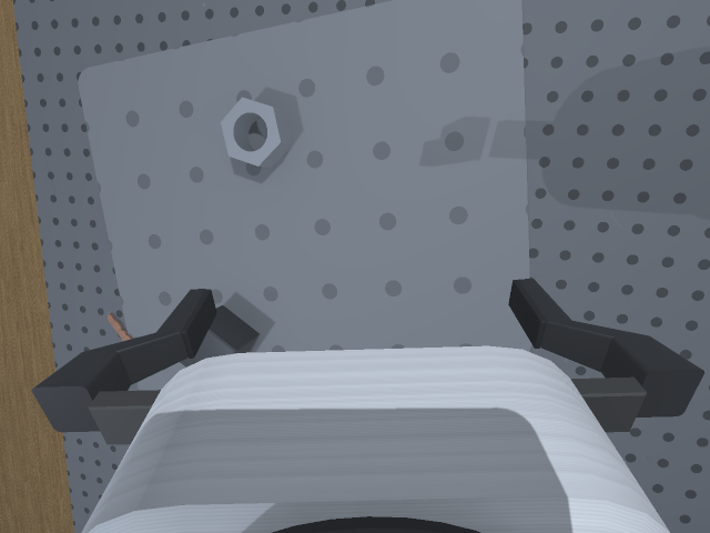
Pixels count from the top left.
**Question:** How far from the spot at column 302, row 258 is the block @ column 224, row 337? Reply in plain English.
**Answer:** Taking depth into account, the block @ column 224, row 337 and the spot at column 302, row 258 are 77 millimeters apart.

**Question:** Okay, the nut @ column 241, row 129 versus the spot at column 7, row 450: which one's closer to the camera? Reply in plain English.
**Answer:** When the nut @ column 241, row 129 and the spot at column 7, row 450 are compared by distance to the camera, the closer is the nut @ column 241, row 129.

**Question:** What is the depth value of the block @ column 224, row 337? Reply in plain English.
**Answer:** The picture puts the block @ column 224, row 337 at a depth of 279 millimeters.

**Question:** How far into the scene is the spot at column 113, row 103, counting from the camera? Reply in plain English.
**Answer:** The camera depth at the spot at column 113, row 103 is 302 millimeters.

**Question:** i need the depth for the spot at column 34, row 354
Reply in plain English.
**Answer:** The spot at column 34, row 354 is at a depth of 1474 millimeters.

